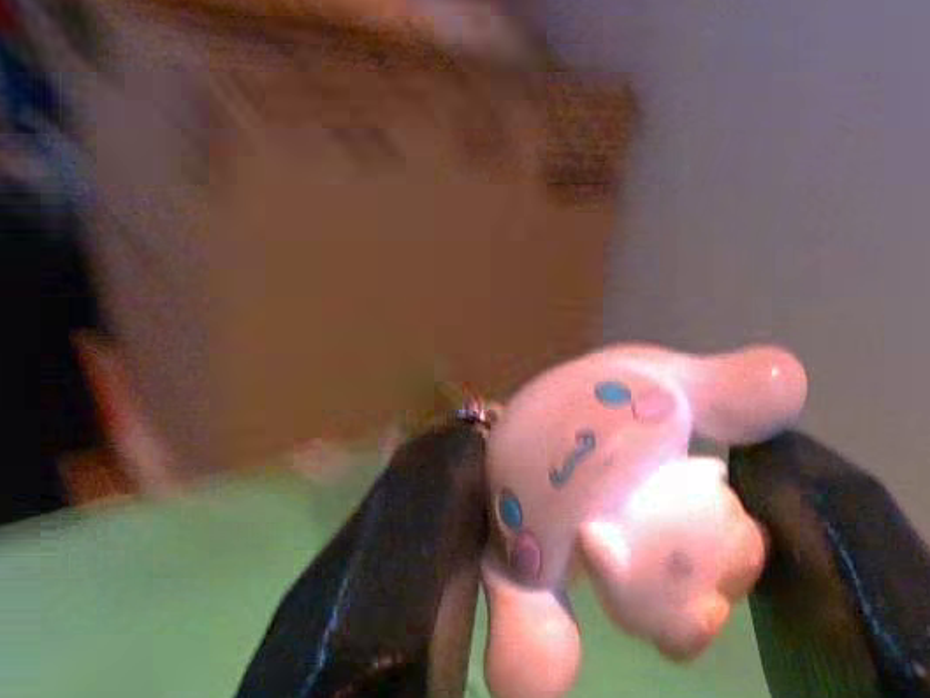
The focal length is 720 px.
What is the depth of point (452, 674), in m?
0.072
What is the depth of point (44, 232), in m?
0.783
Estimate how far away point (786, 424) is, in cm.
8.7
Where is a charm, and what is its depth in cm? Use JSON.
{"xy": [600, 487], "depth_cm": 8.2}
